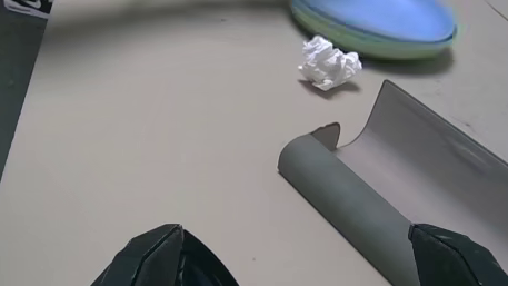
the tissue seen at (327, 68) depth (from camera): 36.4 cm
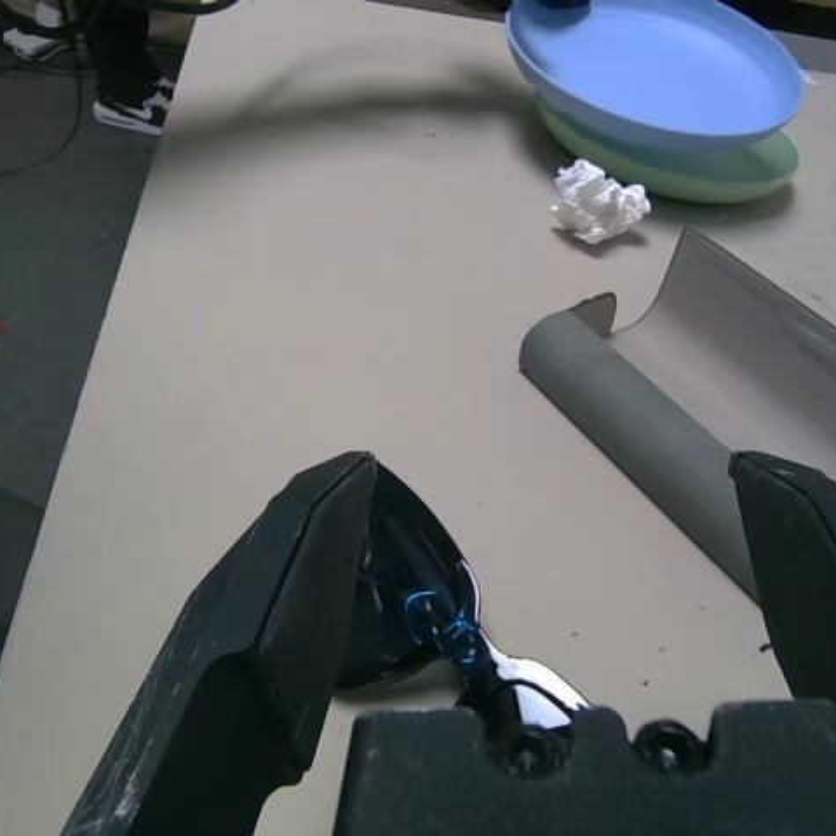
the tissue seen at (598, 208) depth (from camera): 36.3 cm
